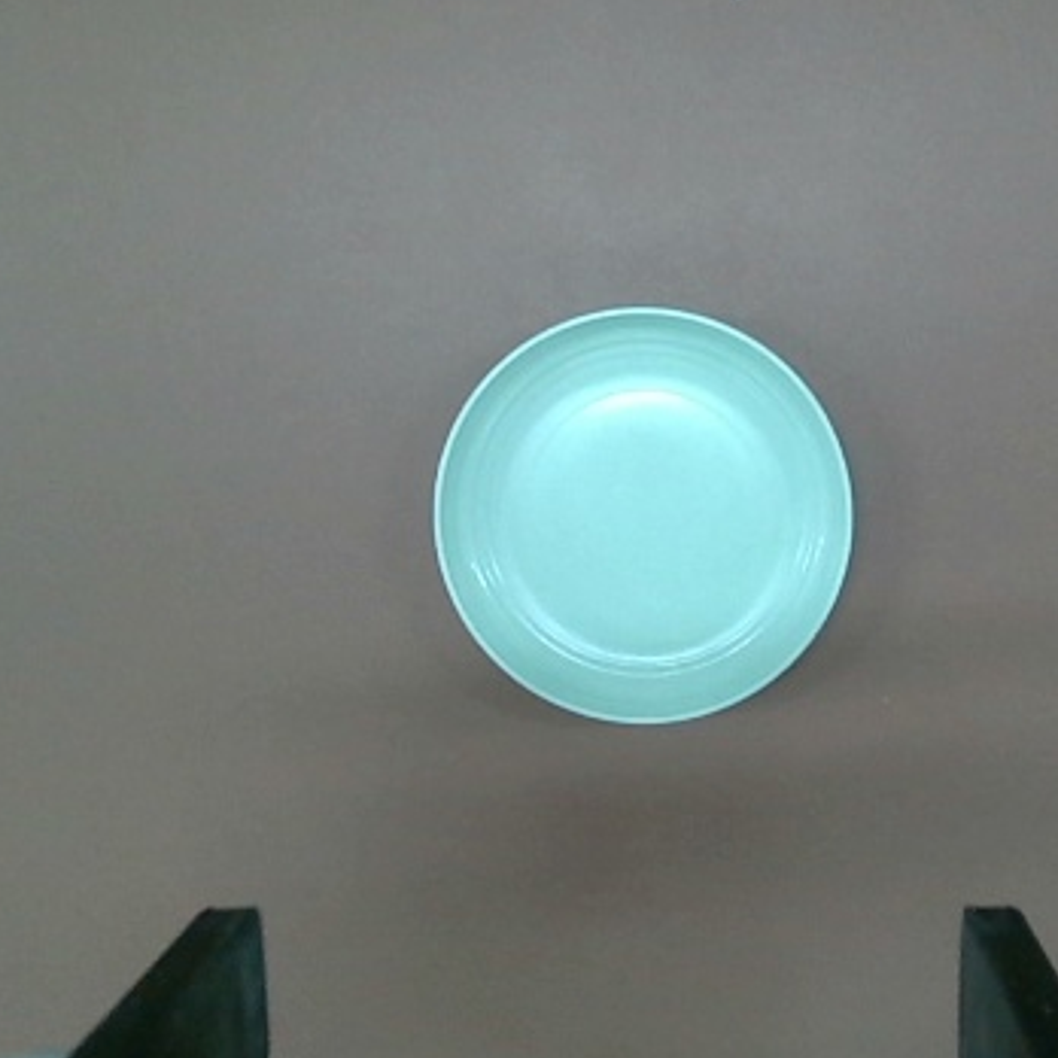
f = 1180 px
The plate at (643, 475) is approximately 0.196 metres in width.
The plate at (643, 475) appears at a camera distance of 0.572 metres.
